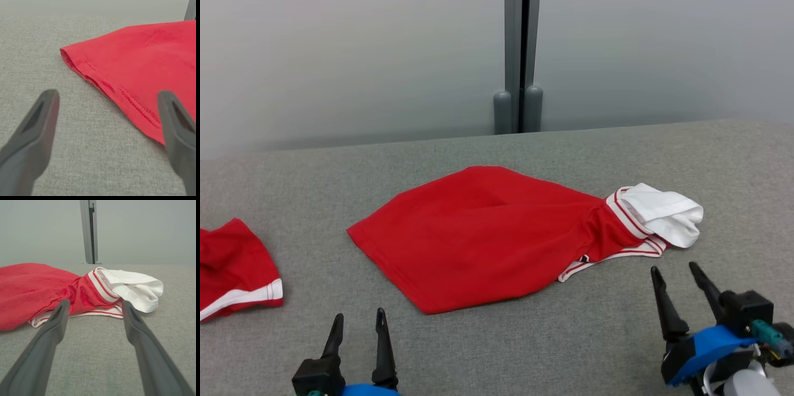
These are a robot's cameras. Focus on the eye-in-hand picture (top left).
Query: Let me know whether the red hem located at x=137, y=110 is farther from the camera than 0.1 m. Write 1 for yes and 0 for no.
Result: 1
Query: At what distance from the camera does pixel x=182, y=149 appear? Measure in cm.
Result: 7.8 cm.
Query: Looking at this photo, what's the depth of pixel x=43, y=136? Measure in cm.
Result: 8.3 cm.
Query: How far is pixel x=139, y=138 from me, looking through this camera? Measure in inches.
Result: 8.0 in.
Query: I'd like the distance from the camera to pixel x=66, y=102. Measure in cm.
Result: 23.1 cm.
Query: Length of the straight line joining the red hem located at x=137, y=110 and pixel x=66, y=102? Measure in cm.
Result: 6.3 cm.
